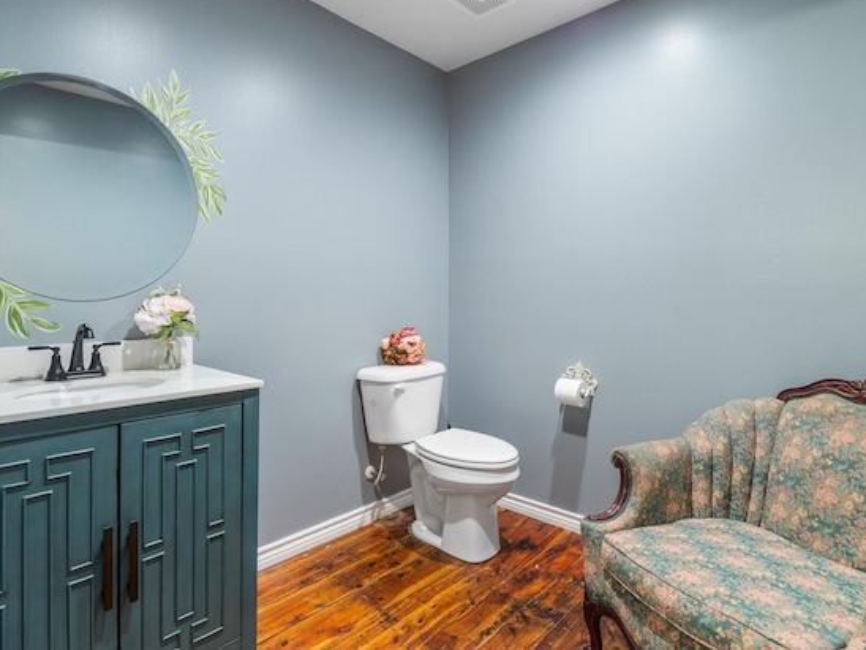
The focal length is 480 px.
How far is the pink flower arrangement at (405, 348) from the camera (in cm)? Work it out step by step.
Opposite edges: (379, 346), (424, 346)
Actual span ≈ 23.5 cm
Span in the image = 424 - 379 = 45 px
Distance = focal length · actual span / span in the image = 480 · 23.5 / 45 = 250.7 cm
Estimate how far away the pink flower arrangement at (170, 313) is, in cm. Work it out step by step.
Opposite edges: (133, 316), (196, 316)
Actual span ≈ 21.9 cm
Span in the image = 196 - 133 = 63 px
Distance = focal length · actual span / span in the image = 480 · 21.9 / 63 = 166.9 cm
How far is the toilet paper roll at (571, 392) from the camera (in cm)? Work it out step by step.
Opposite edges: (553, 391), (586, 391)
Actual span ≈ 15.4 cm
Span in the image = 586 - 553 = 33 px
Distance = focal length · actual span / span in the image = 480 · 15.4 / 33 = 224.0 cm
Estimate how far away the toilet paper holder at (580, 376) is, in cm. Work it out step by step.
Opposite edges: (567, 366), (594, 394)
Actual span ≈ 18.8 cm
Span in the image = √((594 - 567)² + (394 - 366)²) = 39 px
Distance = focal length · actual span / span in the image = 480 · 18.8 / 39 = 231.4 cm
